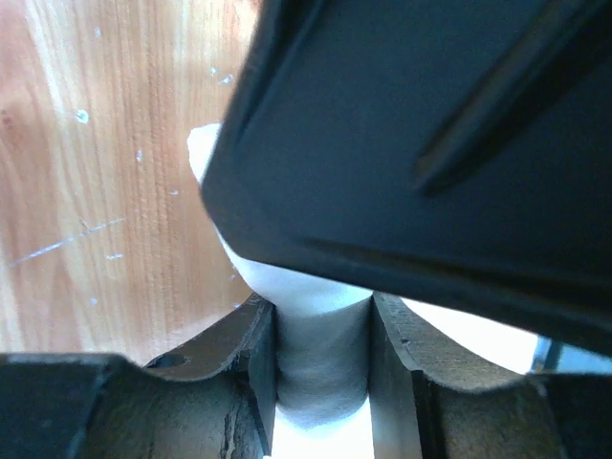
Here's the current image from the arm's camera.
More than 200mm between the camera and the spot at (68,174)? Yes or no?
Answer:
no
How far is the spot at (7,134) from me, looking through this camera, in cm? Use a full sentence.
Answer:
The camera sees the spot at (7,134) at a depth of 10cm.
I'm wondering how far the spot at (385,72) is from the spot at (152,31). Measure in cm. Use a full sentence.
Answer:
As the crow flies, the spot at (152,31) to the spot at (385,72) is 9cm.
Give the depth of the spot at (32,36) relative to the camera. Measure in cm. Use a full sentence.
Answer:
The spot at (32,36) sits 10cm from the camera.
